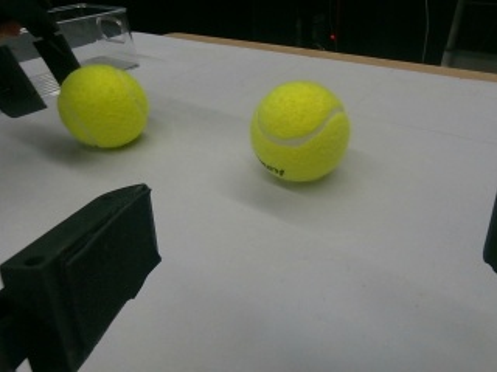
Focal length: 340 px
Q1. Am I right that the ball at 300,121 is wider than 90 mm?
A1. nope

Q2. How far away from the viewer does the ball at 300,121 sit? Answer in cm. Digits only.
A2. 19.7

